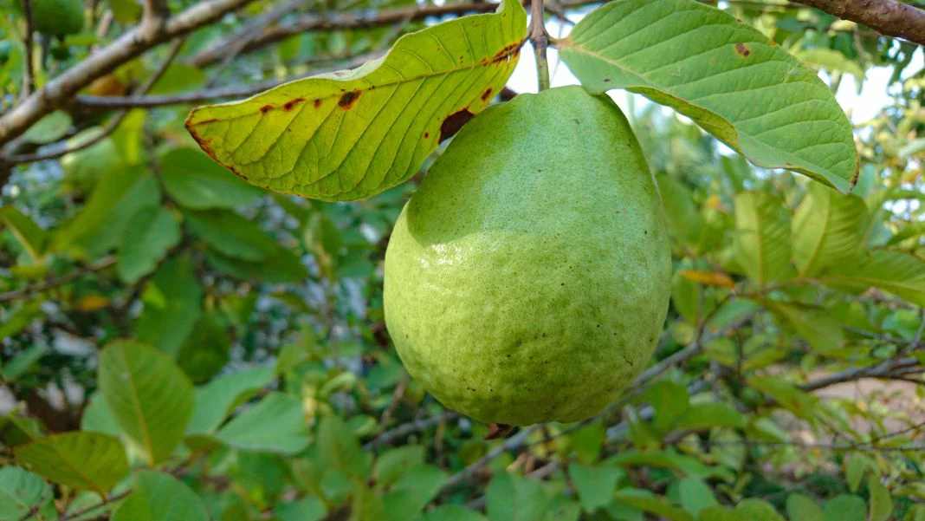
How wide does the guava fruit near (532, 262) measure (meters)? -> It measures about 0.076 meters.
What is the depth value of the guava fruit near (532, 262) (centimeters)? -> Roughly 22.8 centimeters.
